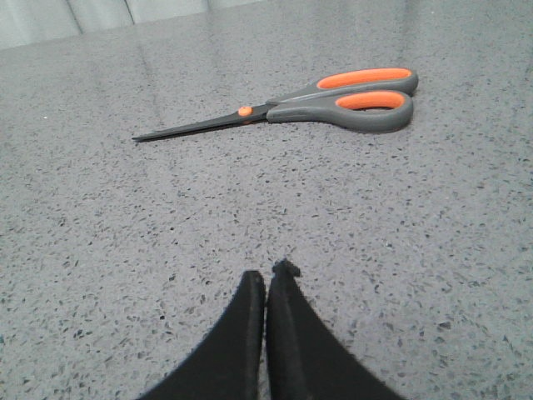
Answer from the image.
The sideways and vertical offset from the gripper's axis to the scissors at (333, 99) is 4.8 cm to the right and 2.8 cm up.
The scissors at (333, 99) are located 19.1 cm from the end effector's fingertips.
